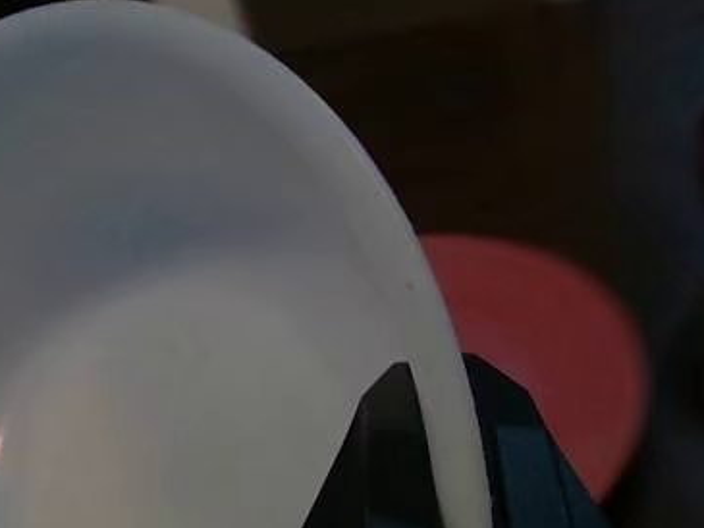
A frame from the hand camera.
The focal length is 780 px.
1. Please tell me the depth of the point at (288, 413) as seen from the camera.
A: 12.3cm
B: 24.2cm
A
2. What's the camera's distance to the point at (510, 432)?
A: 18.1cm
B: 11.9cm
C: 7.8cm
C
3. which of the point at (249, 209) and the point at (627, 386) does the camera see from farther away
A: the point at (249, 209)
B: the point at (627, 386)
B
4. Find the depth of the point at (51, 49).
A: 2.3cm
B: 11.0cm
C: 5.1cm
B
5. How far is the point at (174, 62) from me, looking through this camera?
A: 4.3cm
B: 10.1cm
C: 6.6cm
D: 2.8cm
B
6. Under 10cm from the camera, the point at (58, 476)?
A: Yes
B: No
B
